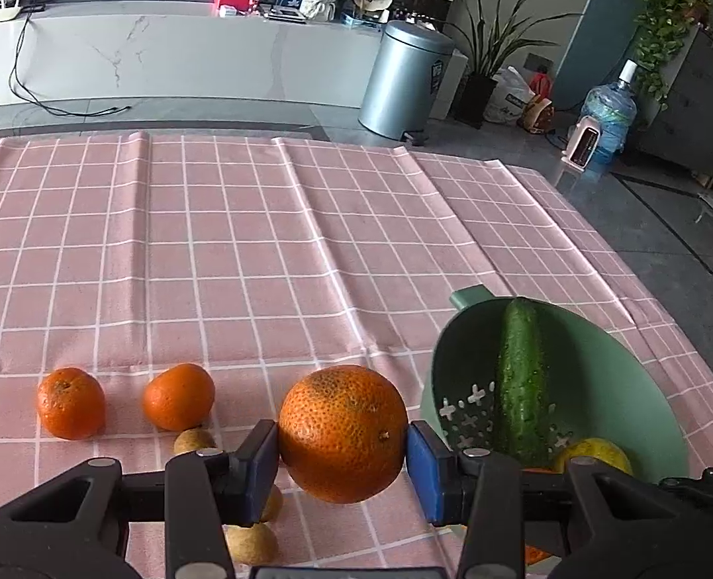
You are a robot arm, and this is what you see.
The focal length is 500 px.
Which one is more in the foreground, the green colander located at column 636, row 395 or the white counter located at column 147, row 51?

The green colander.

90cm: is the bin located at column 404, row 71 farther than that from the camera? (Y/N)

Y.

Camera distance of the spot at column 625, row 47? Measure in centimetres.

224.1cm.

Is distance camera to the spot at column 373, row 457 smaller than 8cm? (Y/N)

N.

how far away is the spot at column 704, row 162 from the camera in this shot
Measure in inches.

107.6in.

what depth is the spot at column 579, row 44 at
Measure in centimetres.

218.7cm.

